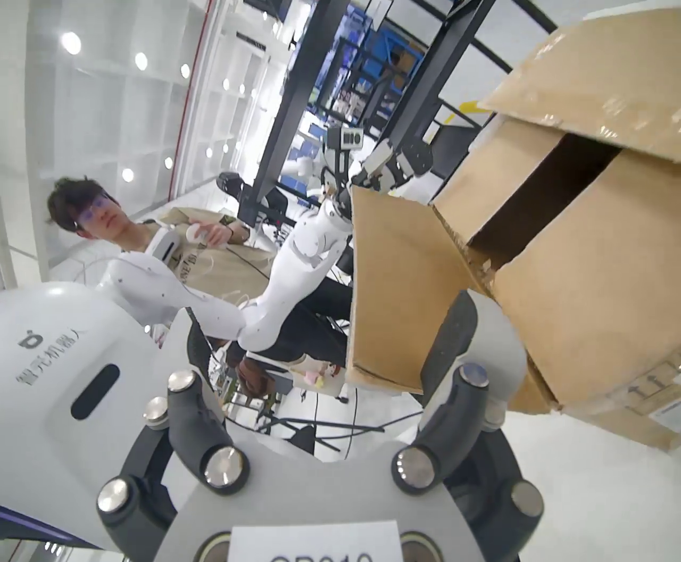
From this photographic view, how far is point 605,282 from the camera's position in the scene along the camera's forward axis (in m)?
0.13

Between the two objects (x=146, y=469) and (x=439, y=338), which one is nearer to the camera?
(x=146, y=469)

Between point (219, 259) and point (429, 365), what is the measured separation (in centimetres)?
92.2

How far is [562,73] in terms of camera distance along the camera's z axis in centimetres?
20.1

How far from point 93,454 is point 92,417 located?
0.04m

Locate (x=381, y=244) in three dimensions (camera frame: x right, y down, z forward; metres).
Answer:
(0.046, -0.030, 0.235)

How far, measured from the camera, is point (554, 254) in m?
0.16

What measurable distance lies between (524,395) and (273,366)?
127.8 centimetres

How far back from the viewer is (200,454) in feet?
0.20

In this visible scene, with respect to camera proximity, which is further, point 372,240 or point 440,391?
point 372,240

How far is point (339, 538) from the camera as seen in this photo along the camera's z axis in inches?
1.82

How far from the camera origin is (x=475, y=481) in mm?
72

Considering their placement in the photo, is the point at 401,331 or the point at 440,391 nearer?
the point at 440,391

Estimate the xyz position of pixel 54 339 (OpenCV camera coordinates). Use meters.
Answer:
(-0.295, 0.066, 0.261)

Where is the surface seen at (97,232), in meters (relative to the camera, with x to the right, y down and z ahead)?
(-0.769, -0.150, 0.826)

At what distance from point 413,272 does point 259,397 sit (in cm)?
121.4

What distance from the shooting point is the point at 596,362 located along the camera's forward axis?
4.88 inches

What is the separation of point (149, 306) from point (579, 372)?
597 mm

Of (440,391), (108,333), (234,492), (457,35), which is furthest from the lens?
(457,35)

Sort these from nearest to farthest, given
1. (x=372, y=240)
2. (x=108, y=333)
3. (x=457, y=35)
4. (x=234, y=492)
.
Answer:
(x=234, y=492) → (x=372, y=240) → (x=108, y=333) → (x=457, y=35)

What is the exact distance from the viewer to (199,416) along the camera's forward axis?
69 millimetres

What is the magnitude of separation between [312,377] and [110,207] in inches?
40.32

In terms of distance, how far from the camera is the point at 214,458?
0.187 ft
